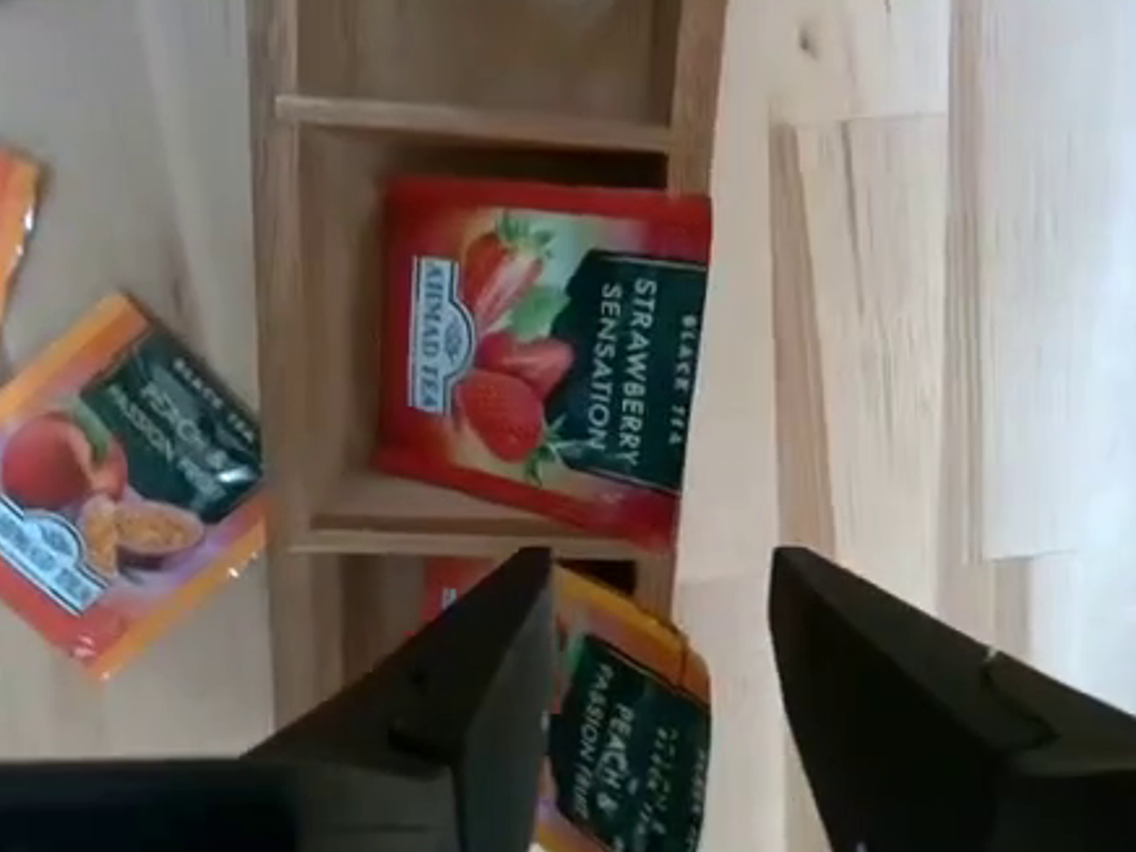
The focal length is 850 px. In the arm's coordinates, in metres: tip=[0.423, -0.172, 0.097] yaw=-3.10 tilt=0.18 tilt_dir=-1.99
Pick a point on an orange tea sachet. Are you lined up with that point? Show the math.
Orange tea sachet: pixel (621, 720)
Going straight down, the gripper lands at: (629, 473)
Error right in the picture ≈ -0.002 m
Error up in the picture ≈ -0.048 m
Picture right, in the arm's axes = (cos(yaw), sin(yaw)) = (cos(-3.10), sin(-3.10)) = (-0.999, -0.042)
Picture up, in the arm's axes = (-sin(yaw), cos(yaw)) = (0.042, -0.999)
Move = error right × picture right + error up × picture up = -0.002 × (-0.999, -0.042) + (-0.048) × (0.042, -0.999) = (0.000, 0.048) m
New position = tip + move = (0.423, -0.172) + (0.000, 0.048) = (0.423, -0.124) m
Length of the move = √(0.000² + 0.048²) = 0.048 m
Lined up (within 0.02 m)? 0.048 ≥ 0.02, so no
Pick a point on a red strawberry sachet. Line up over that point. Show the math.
Red strawberry sachet: pixel (543, 355)
Going straight down, the gripper lands at: (629, 473)
Error right in the picture ≈ -0.016 m
Error up in the picture ≈ 0.022 m
Picture right, in the arm's axes = (cos(yaw), sin(yaw)) = (cos(-3.10), sin(-3.10)) = (-0.999, -0.042)
Picture up, in the arm's axes = (-sin(yaw), cos(yaw)) = (0.042, -0.999)
Move = error right × picture right + error up × picture up = -0.016 × (-0.999, -0.042) + 0.022 × (0.042, -0.999) = (0.017, -0.021) m
New position = tip + move = (0.423, -0.172) + (0.017, -0.021) = (0.440, -0.193) m
Length of the move = √(0.017² + (-0.021)²) = 0.027 m
Lined up to begin with (within 0.02 m)? 0.027 ≥ 0.02, so no
